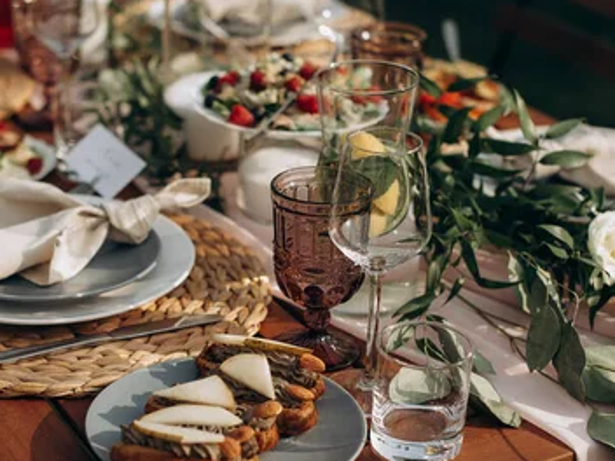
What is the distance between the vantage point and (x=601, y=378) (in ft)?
4.04

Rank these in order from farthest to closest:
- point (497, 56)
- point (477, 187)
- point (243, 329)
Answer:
point (497, 56) > point (477, 187) > point (243, 329)

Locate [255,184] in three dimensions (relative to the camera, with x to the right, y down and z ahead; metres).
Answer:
(-0.07, -0.06, 1.59)

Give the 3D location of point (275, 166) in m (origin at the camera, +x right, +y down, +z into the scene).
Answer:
(-0.04, -0.08, 1.59)

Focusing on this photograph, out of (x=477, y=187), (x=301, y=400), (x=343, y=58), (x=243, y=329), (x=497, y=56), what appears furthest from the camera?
(x=497, y=56)

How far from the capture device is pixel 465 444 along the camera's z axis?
115 centimetres

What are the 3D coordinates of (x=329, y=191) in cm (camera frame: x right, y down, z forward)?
(2, -4, 126)

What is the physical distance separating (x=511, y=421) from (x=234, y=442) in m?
0.31

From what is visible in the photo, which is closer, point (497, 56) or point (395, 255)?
point (395, 255)

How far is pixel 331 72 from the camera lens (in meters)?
1.48

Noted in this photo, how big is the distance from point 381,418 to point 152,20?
1352 mm

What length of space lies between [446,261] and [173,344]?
32cm

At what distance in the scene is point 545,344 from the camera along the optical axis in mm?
1218

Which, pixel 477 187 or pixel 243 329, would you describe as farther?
pixel 477 187

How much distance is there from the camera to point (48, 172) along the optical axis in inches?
69.1

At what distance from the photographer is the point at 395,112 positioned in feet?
4.66

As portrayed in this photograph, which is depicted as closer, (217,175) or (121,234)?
(121,234)

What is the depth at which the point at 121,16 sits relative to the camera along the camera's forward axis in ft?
7.56

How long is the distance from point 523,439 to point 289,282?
29 cm

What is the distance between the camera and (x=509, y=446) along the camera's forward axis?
1.16 m

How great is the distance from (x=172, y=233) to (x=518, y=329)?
43 cm

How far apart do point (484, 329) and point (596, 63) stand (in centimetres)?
114

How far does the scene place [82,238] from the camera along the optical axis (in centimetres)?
137
